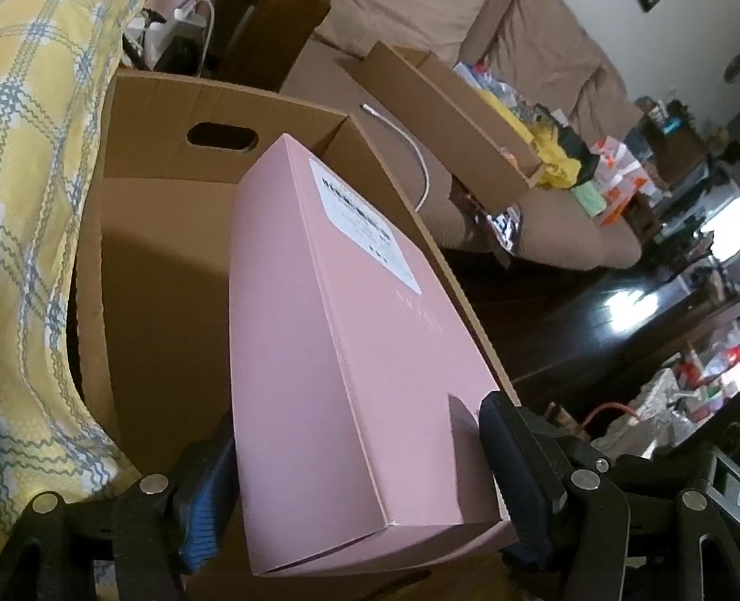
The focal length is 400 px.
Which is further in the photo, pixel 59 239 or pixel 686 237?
pixel 686 237

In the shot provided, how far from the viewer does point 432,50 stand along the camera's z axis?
813mm

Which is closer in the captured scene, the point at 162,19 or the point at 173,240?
the point at 173,240

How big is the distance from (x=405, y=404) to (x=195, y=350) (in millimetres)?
223

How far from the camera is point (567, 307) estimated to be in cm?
169.8

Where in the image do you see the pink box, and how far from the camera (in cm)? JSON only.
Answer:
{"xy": [346, 334], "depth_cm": 9.7}

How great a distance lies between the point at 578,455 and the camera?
0.112 m

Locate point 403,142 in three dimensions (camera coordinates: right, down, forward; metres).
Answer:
(0.054, -0.256, 0.621)

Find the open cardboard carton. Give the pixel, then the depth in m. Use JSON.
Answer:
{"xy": [156, 242], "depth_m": 0.302}

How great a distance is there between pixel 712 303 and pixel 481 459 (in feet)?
6.962

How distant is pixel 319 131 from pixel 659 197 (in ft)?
8.552

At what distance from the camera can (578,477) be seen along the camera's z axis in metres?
0.075

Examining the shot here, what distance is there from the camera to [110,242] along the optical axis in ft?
0.907

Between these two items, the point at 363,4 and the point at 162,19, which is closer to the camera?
the point at 162,19

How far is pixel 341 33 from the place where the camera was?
2.255ft

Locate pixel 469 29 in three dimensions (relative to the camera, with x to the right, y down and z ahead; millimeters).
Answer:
(278, -753, 918)

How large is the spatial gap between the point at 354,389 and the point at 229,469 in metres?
0.040

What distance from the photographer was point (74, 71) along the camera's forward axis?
3.89 inches

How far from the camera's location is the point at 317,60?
62.6cm
